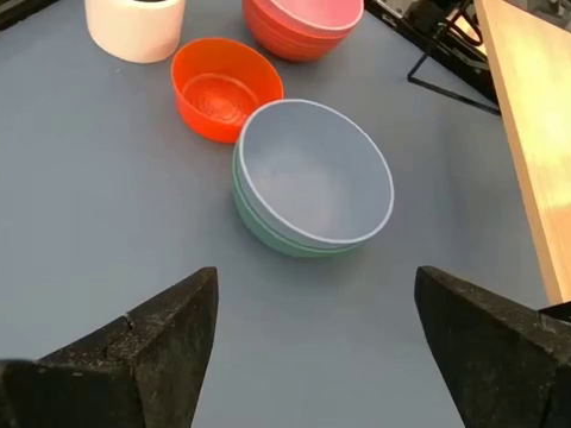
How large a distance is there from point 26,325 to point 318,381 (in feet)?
0.807

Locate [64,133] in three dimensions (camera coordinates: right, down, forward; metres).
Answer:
(-0.211, -0.077, 0.366)

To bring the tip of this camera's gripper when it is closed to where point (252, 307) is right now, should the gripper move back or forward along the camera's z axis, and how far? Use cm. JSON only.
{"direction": "forward", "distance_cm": 25.1}

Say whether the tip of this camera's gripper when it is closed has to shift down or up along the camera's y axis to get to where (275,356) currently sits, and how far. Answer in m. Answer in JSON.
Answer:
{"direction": "down", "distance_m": 0.109}

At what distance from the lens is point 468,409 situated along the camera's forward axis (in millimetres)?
82

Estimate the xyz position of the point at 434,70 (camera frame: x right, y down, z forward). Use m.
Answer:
(0.254, -0.244, 0.657)

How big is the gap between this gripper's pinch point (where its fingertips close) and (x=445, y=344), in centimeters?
3.6

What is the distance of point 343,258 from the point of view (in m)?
0.422

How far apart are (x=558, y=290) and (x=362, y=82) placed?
1.253 ft

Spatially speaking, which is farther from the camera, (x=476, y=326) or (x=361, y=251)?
(x=361, y=251)

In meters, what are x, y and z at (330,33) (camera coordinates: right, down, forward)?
(0.052, -0.212, 0.455)

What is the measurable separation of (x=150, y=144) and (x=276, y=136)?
13.0 cm

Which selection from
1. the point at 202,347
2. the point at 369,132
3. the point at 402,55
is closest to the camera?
the point at 202,347

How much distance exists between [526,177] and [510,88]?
115 millimetres

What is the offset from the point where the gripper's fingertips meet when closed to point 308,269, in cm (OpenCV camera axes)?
(1.4, 3.7, 29.0)

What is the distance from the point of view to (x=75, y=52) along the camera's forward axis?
40.9 centimetres

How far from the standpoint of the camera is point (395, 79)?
0.604 meters

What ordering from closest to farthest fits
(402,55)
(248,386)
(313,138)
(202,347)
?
(202,347), (248,386), (313,138), (402,55)

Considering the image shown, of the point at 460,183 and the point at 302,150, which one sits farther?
the point at 460,183

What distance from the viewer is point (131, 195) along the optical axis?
0.363 meters

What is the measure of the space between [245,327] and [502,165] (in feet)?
1.626

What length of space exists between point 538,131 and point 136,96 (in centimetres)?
42.0

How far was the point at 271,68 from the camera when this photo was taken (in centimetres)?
43.6

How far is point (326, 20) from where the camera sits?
0.500 meters

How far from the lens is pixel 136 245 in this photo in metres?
0.345

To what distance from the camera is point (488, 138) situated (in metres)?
0.630

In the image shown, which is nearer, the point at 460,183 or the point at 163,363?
the point at 163,363
